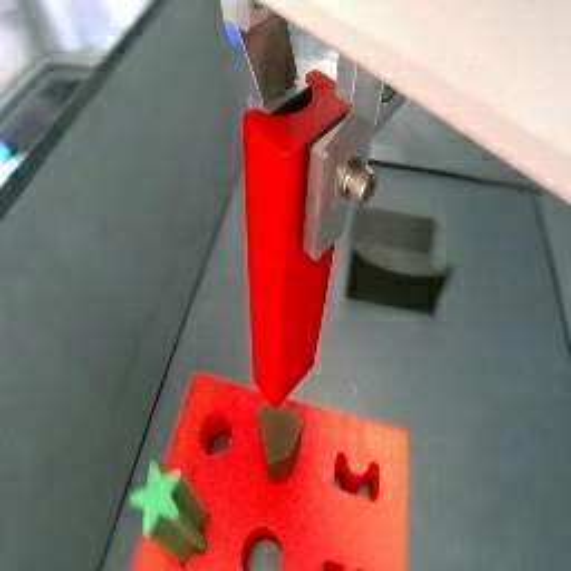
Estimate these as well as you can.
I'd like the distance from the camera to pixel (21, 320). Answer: 0.330 m
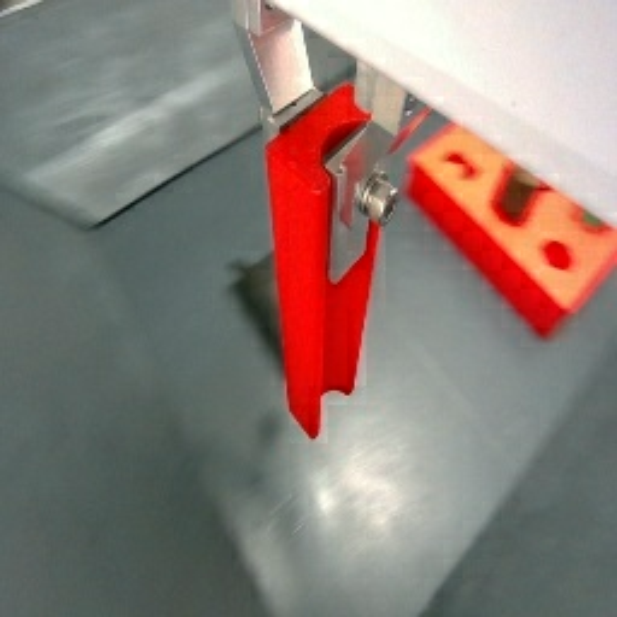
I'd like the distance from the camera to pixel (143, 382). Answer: 0.396 m
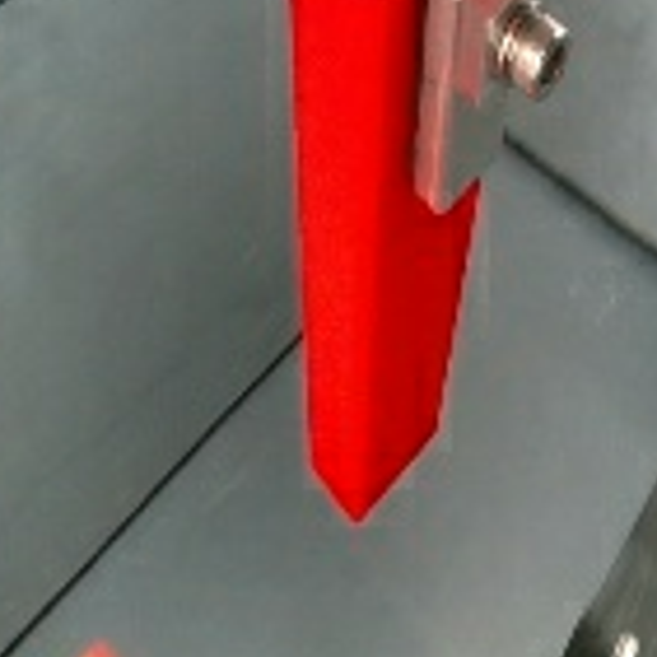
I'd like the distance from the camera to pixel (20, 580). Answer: 0.389 m
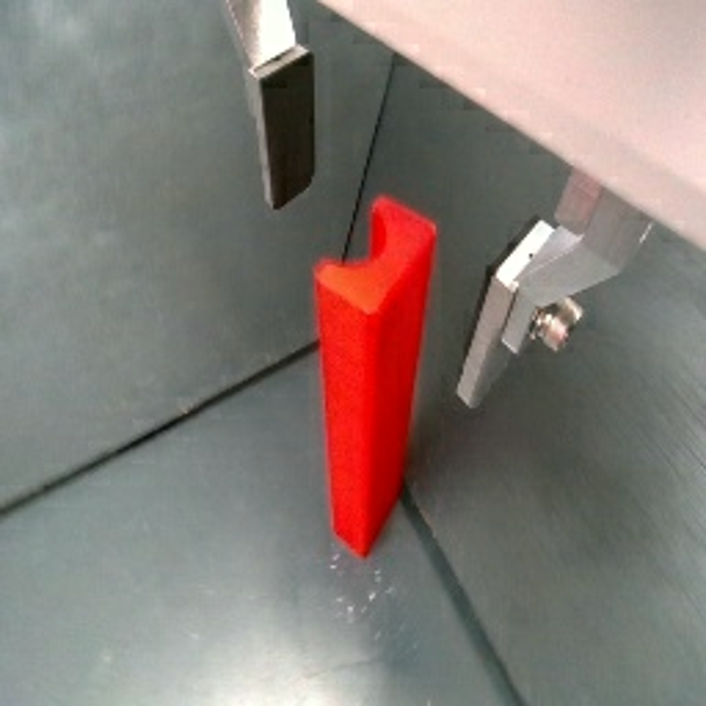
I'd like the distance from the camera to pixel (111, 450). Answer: 0.273 m
